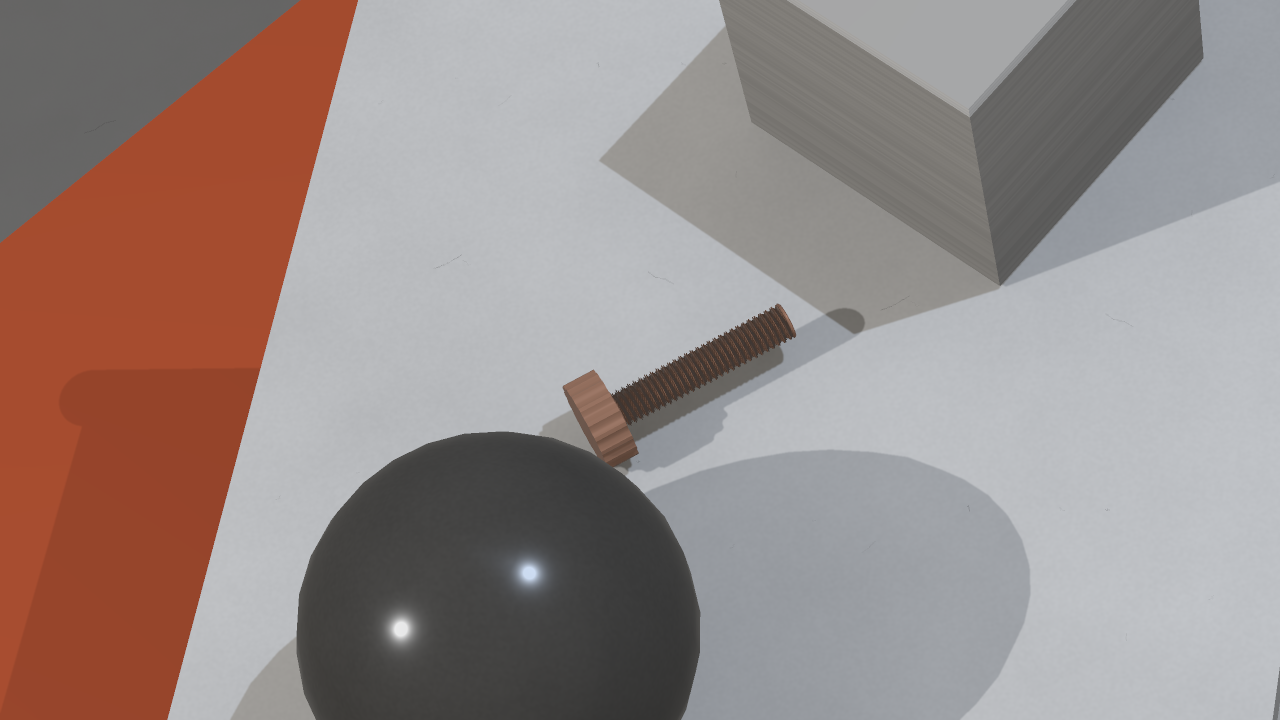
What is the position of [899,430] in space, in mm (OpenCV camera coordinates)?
(39, 11, 623)

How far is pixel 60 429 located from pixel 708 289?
1.260 ft

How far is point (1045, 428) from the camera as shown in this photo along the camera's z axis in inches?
24.36

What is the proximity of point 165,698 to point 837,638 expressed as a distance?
0.374m

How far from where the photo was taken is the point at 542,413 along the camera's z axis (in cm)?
63.4

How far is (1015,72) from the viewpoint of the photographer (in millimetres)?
592

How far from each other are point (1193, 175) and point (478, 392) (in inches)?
4.49

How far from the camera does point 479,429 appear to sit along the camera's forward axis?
24.98 inches

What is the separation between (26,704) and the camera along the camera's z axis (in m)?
0.959

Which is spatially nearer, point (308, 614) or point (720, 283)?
point (308, 614)

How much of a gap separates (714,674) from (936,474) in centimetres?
4.5

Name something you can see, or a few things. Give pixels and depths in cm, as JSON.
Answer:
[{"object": "bolt", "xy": [667, 383], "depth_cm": 62.2}]

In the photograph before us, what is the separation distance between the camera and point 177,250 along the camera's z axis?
3.318ft

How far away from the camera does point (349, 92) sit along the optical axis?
2.191ft

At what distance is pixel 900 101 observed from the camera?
1.976 feet

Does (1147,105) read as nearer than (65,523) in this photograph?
Yes

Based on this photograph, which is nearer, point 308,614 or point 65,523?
point 308,614

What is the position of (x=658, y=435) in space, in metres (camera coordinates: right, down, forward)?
(0.003, 0.011, 0.629)
